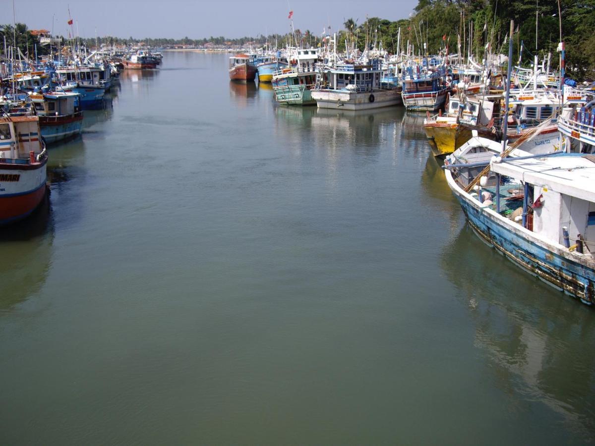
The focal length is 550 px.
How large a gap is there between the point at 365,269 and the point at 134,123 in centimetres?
2918

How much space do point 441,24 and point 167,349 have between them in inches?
2695

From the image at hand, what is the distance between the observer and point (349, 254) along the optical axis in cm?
1552

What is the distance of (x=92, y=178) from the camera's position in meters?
23.9

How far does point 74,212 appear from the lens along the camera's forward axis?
755 inches

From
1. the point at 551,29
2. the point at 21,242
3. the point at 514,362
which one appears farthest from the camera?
the point at 551,29

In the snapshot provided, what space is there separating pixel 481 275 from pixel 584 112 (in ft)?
19.5

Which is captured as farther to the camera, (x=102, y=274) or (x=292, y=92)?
(x=292, y=92)

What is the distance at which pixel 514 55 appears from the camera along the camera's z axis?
149 ft

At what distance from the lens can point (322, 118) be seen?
41875mm

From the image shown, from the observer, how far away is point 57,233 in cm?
1733

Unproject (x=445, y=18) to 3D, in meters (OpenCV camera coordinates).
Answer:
(18.61, -25.87, 68.94)

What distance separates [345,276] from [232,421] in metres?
5.79

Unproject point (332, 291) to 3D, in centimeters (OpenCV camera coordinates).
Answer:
(86, 168, 1345)

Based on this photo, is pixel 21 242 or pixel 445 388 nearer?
pixel 445 388

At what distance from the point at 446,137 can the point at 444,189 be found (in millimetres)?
4642

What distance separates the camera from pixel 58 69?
4900 cm

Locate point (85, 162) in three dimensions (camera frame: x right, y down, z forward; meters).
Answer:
(-10.46, -3.00, 26.95)

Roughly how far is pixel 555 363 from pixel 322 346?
464cm

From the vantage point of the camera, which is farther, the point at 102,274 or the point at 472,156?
the point at 472,156

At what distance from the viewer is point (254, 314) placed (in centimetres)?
1241

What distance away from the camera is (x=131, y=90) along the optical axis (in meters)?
65.3

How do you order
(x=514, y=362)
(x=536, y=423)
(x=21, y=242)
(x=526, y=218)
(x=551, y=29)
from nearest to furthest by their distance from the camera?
(x=536, y=423) → (x=514, y=362) → (x=526, y=218) → (x=21, y=242) → (x=551, y=29)
